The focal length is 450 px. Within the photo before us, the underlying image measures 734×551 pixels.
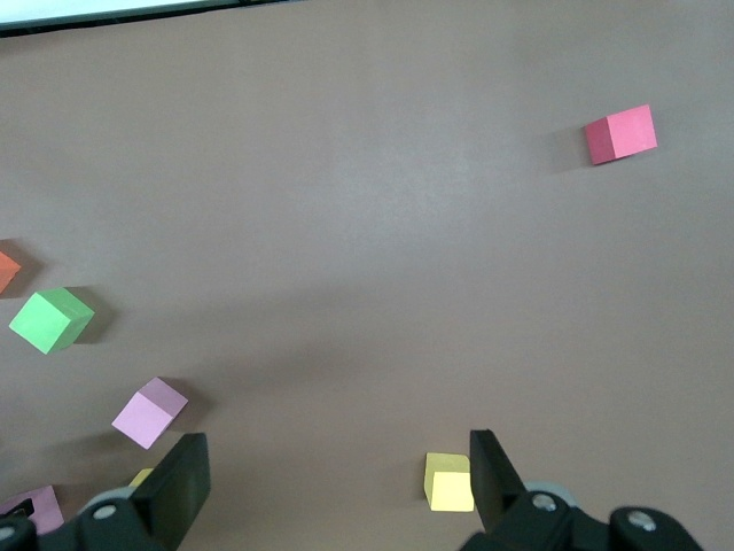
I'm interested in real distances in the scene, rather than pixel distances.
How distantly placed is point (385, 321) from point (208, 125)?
382 mm

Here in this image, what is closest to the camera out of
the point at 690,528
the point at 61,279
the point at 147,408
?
the point at 147,408

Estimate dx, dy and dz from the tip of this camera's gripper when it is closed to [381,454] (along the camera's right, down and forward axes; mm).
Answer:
(29, 214, 521)

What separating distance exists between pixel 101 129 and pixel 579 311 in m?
0.752

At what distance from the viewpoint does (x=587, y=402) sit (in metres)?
0.693

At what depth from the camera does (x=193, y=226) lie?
64.1 cm

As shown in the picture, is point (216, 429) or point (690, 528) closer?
point (216, 429)

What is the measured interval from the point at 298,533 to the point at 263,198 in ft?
1.703

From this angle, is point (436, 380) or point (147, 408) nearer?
point (147, 408)

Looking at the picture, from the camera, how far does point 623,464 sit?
706 mm

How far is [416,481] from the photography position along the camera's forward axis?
2.269 ft

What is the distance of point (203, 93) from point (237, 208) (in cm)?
16.8

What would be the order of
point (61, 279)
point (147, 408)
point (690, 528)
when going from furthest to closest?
point (690, 528) → point (61, 279) → point (147, 408)

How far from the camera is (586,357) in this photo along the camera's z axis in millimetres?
686

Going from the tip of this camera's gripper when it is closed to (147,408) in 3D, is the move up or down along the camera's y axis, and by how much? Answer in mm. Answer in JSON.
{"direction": "down", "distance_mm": 118}

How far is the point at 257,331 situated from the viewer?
2.161ft

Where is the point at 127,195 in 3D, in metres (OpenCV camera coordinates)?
(-0.347, -0.117, 0.633)

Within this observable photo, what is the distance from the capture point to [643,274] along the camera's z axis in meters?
0.678

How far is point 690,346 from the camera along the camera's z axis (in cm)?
69.3

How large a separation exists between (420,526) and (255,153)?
62.6cm

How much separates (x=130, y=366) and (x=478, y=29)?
711mm

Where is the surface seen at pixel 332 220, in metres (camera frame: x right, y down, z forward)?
(-0.055, -0.082, 0.650)

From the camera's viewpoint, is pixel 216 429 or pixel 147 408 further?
pixel 216 429

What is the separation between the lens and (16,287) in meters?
0.637

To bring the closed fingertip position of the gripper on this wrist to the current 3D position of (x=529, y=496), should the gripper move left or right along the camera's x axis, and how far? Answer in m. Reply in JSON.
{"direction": "right", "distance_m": 0.050}

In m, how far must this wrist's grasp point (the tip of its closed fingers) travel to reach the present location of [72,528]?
0.085

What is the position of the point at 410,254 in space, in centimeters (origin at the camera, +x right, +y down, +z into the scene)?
(6.0, -3.4, 65.9)
